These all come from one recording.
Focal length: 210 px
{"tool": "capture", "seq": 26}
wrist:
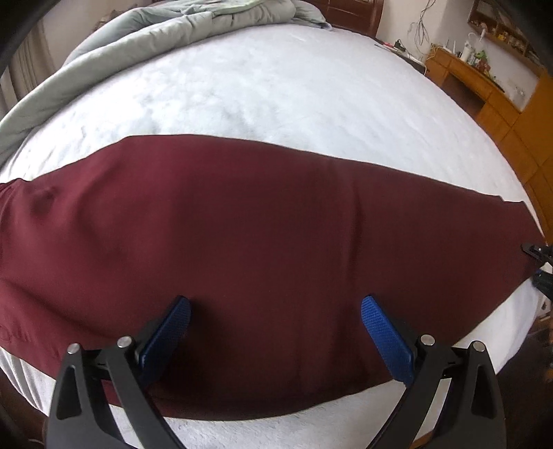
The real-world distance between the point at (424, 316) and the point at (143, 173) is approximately 9.2 inches.
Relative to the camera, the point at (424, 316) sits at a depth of 4.8 inches.
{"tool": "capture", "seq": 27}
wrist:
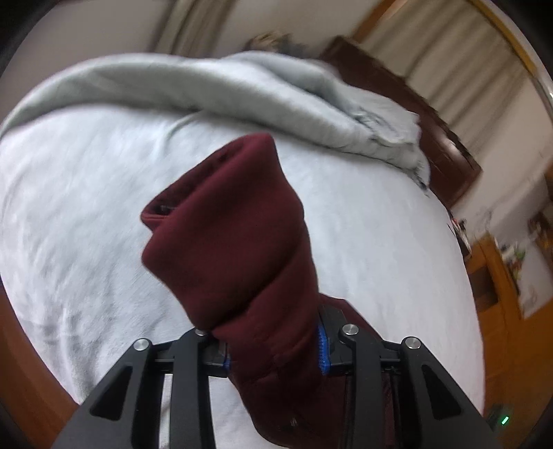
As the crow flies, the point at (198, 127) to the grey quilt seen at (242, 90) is 5.5 inches.
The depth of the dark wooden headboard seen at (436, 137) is 50.2 inches.
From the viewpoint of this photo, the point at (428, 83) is 41.4 inches away.
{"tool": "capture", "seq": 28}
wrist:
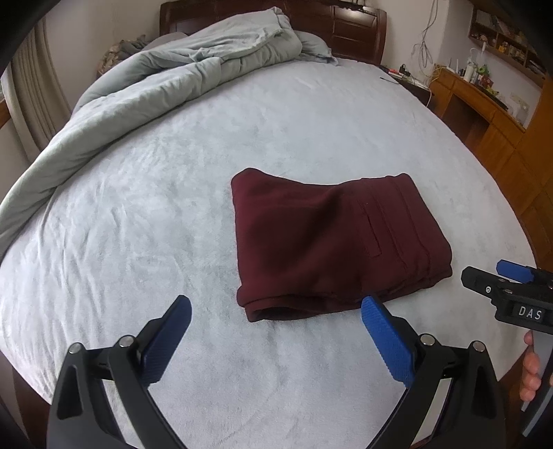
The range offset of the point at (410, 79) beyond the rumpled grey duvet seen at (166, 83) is 27.7 inches.
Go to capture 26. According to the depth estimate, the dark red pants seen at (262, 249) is 4.9 inches from the camera.
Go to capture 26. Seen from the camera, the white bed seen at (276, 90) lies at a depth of 10.7 inches.
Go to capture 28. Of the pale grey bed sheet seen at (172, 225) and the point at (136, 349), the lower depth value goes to the point at (136, 349).
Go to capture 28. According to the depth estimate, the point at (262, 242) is 8.6 inches from the camera.
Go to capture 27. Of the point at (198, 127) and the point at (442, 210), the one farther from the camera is the point at (442, 210).
